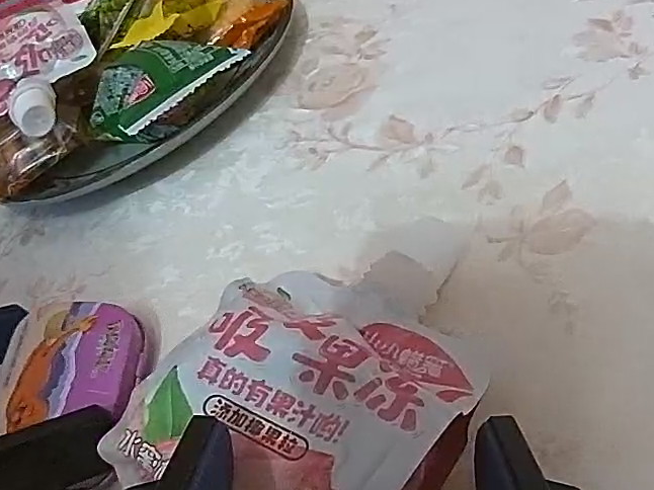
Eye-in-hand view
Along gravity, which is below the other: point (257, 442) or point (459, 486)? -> point (459, 486)
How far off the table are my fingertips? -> 1.8 cm
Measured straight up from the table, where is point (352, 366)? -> 2.9 cm
